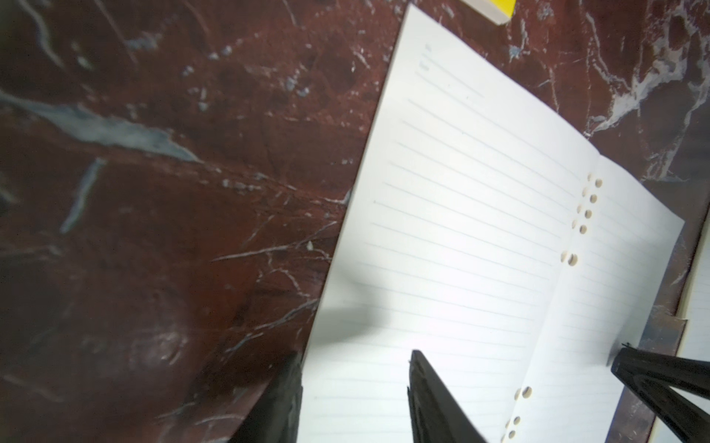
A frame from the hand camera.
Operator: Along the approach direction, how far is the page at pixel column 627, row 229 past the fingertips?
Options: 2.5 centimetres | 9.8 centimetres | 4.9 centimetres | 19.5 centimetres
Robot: 9.8 centimetres
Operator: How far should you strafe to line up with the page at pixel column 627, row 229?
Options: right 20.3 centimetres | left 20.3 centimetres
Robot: right 20.3 centimetres
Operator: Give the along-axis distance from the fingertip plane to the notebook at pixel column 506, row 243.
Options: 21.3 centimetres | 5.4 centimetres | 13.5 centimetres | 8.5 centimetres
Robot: 5.4 centimetres
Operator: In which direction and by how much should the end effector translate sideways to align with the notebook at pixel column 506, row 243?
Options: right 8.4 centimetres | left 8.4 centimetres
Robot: right 8.4 centimetres
